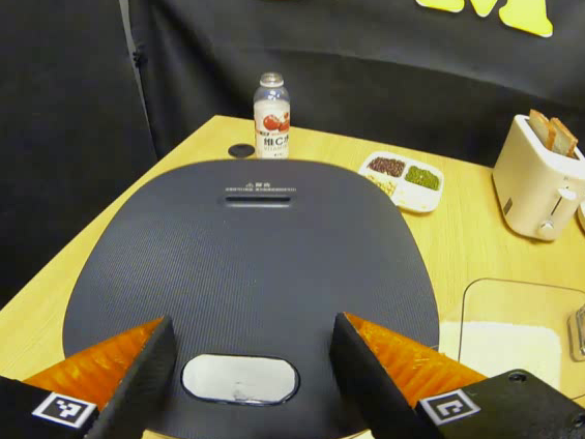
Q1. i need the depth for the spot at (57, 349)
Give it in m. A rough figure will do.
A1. approx. 0.29 m

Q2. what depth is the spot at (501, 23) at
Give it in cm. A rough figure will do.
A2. approx. 47 cm

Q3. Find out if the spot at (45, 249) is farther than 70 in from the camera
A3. no

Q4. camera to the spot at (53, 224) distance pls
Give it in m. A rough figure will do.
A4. approx. 0.74 m

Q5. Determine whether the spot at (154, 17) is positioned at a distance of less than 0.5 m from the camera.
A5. no

